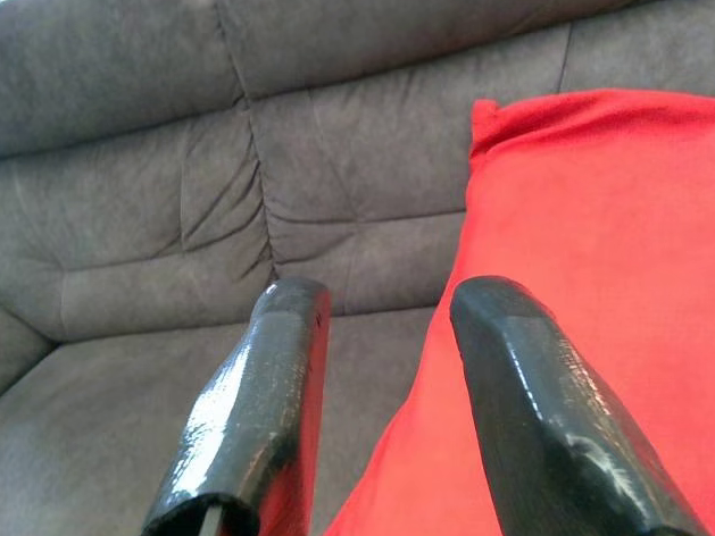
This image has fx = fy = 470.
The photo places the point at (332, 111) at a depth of 59.5 cm.
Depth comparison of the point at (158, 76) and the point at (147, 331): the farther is the point at (147, 331).
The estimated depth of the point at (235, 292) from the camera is 70.2 cm.
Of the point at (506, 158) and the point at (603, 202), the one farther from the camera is the point at (506, 158).
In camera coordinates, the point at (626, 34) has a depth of 48.8 cm.
